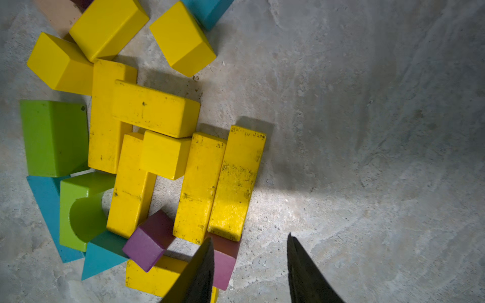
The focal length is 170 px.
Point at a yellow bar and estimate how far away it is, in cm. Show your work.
Pixel: (208, 146)
Opposite edges: (186, 240), (210, 135)
Apparent size = sqrt((210 - 186)^2 + (240 - 135)^2) = 108 px
Actual size ≈ 9.2 cm
Depth = focal length * actual size / apparent size = 170 * 9.2 / 108 = 14.5 cm
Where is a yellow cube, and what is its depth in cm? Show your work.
Pixel: (58, 62)
Opposite edges: (55, 89), (72, 43)
Apparent size = sqrt((72 - 55)^2 + (89 - 43)^2) = 49 px
Actual size ≈ 4.0 cm
Depth = focal length * actual size / apparent size = 170 * 4.0 / 49 = 13.9 cm
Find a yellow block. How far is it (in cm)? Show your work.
Pixel: (179, 36)
Opposite edges: (162, 52), (200, 29)
Apparent size = sqrt((200 - 162)^2 + (52 - 29)^2) = 44 px
Actual size ≈ 3.2 cm
Depth = focal length * actual size / apparent size = 170 * 3.2 / 44 = 12.4 cm
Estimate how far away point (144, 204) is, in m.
0.161
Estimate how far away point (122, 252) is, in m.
0.150
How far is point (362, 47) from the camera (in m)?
0.136
